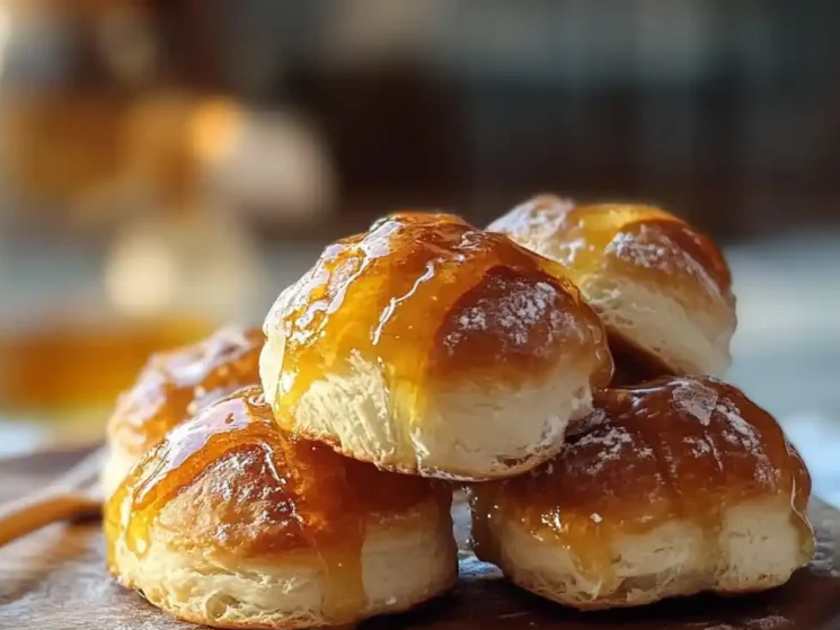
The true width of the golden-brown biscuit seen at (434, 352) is 6.8 centimeters.
